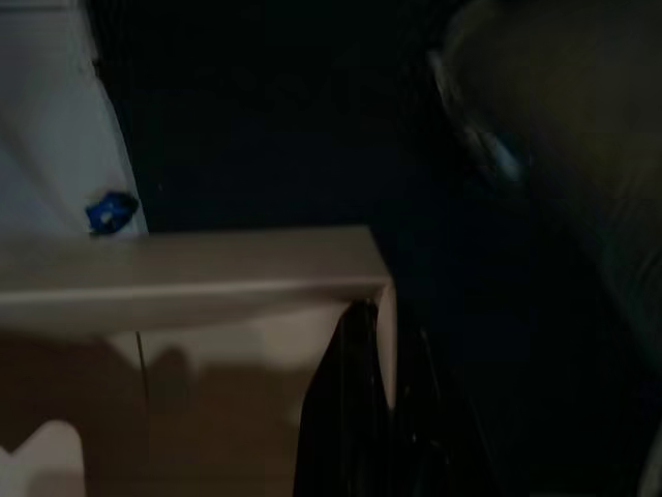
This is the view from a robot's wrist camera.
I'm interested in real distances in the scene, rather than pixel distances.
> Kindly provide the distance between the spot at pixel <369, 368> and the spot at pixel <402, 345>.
0.4 inches.
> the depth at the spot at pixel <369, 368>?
3.1 inches.
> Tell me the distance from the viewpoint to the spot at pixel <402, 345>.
3.3 inches.
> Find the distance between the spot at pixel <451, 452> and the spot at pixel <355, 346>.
1.0 inches.
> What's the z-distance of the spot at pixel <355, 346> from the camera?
3.3 inches.
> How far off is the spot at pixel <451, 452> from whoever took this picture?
2.5 inches.
